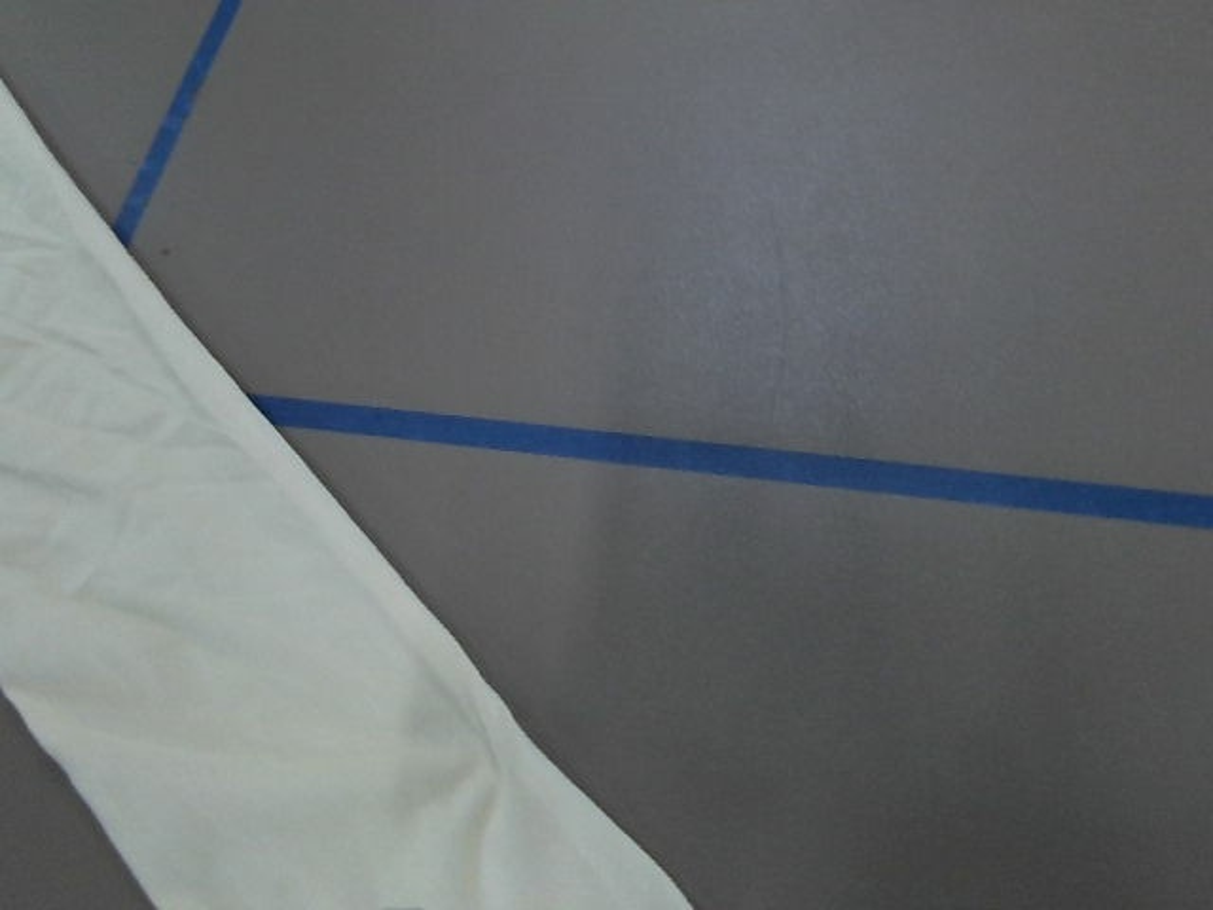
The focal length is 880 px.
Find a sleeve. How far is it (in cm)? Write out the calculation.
Pixel: (211, 647)
Edges: (46, 748), (336, 504)
Size in pixels = √((336 − 46)² + (748 − 504)²) = 379 px
True size ≈ 10.6 cm
Depth = focal length × true size ÷ size in pixels = 880 × 10.6 ÷ 379 = 24.6 cm
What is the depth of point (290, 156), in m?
0.326
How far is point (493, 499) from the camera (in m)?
0.265
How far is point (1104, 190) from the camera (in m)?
0.285
